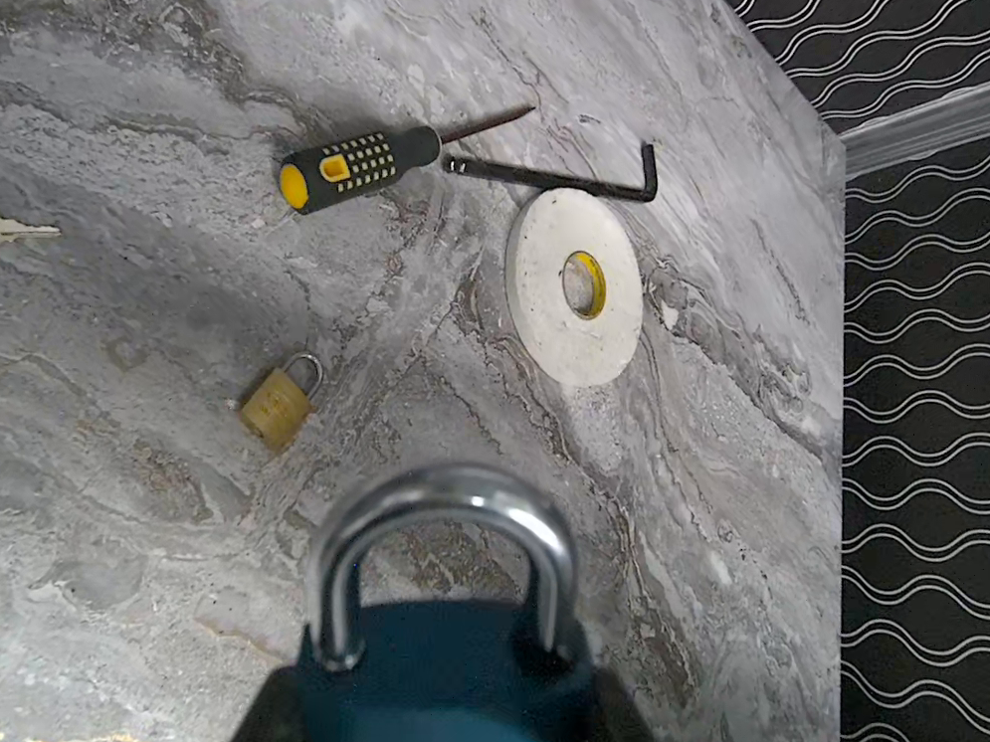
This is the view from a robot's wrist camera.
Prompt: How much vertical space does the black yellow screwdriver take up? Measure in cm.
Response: It's 2.8 centimeters tall.

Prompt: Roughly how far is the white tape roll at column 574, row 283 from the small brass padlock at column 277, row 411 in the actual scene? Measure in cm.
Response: Looks like 21.8 centimeters.

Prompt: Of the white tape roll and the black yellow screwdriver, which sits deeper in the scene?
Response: the white tape roll

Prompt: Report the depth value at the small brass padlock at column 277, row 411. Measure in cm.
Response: Its depth is about 28.4 centimeters.

